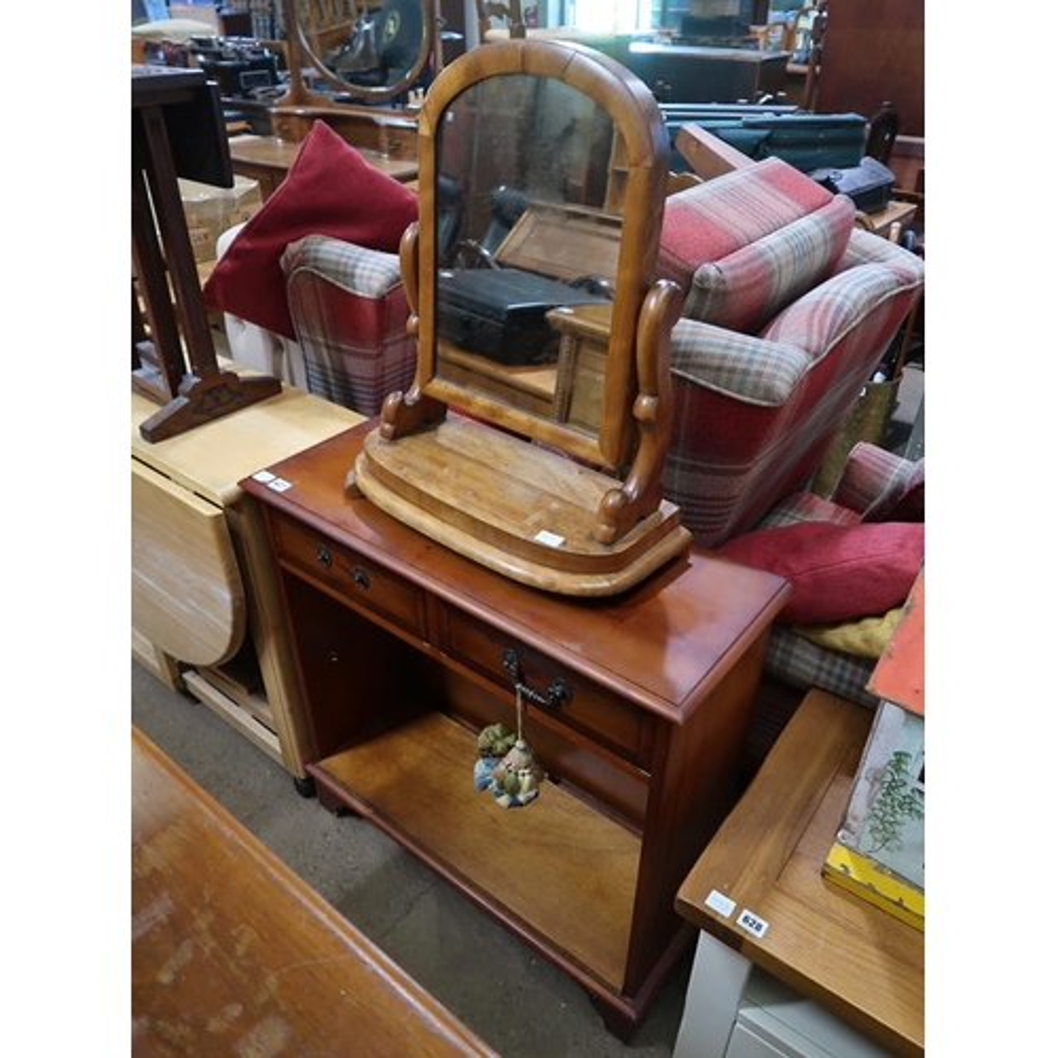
The physical length of the mirror glass at column 527, row 244 comes to roughly 0.45 metres.
The carved wooden stand at column 170, row 252 has a depth from the camera of 1.84 metres.
